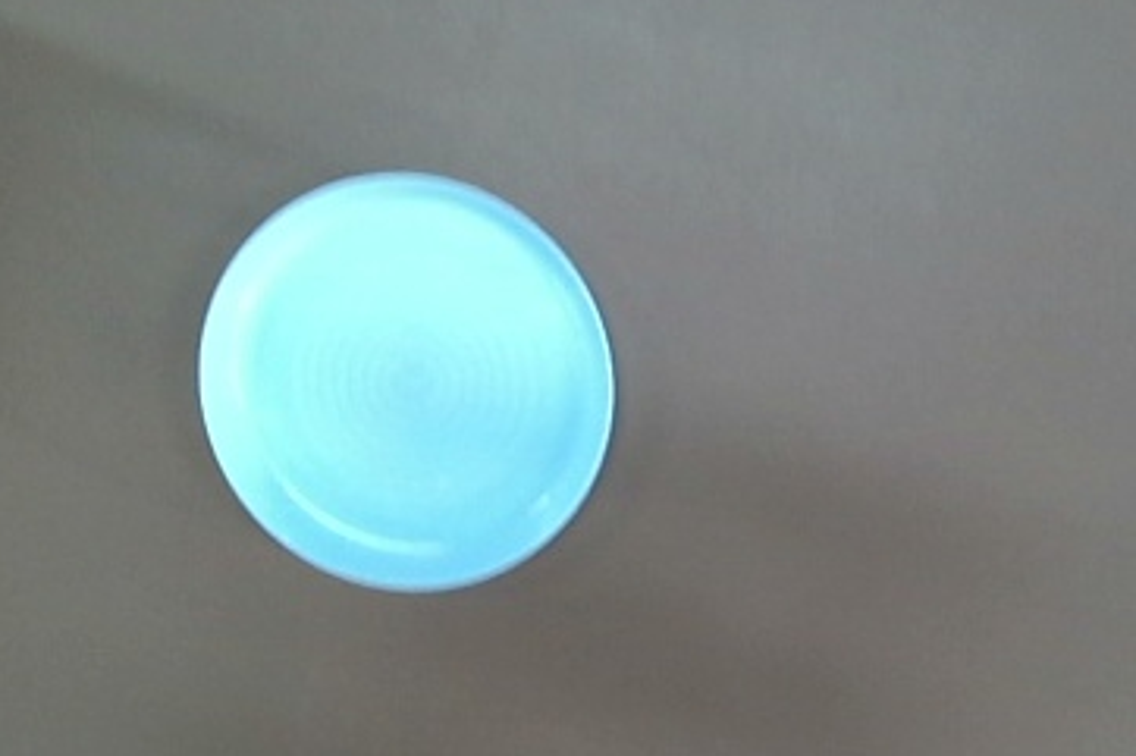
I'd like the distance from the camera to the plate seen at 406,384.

The plate seen at 406,384 sits about 55.6 centimeters away.

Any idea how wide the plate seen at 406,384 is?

roughly 18.9 centimeters

